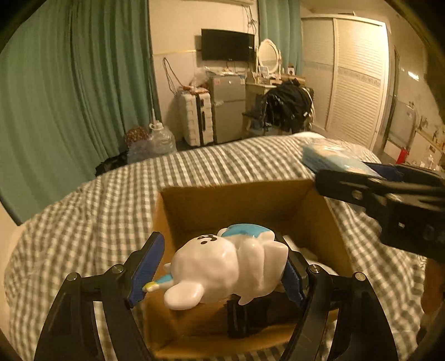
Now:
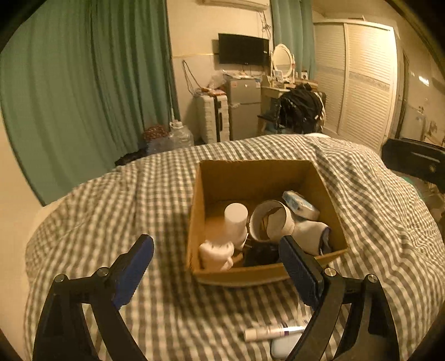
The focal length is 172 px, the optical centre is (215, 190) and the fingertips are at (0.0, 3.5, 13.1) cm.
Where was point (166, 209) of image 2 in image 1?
[129, 243]
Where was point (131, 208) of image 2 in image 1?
[90, 242]
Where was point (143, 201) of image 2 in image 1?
[104, 233]
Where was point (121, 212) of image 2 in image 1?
[78, 251]
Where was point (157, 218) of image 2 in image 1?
[120, 256]
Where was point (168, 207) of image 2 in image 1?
[132, 241]
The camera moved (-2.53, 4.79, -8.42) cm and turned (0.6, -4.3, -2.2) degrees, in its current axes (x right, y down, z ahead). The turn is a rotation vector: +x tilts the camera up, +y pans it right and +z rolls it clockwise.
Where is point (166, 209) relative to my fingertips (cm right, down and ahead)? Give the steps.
Same point in image 1: (129, 243)
Lens distortion: too large to triangulate
Depth by eye ≈ 34.6 cm
Right of the camera ≈ -10.3 cm
Down from the camera ≈ 3.9 cm
From the fingertips = (right, down, depth) - fingertips = (-10.3, 3.9, 34.6) - (0.0, 3.5, 13.1) = (-10.3, 0.4, 21.5) cm
Between the fingers? no
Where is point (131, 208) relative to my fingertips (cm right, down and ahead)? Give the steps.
Same point in image 1: (90, 242)
Lens distortion: too large to triangulate
Depth by eye ≈ 32.8 cm
Right of the camera ≈ -17.7 cm
Down from the camera ≈ 3.7 cm
From the fingertips = (right, down, depth) - fingertips = (-17.7, 3.7, 32.8) - (0.0, 3.5, 13.1) = (-17.7, 0.2, 19.7) cm
Between the fingers? no
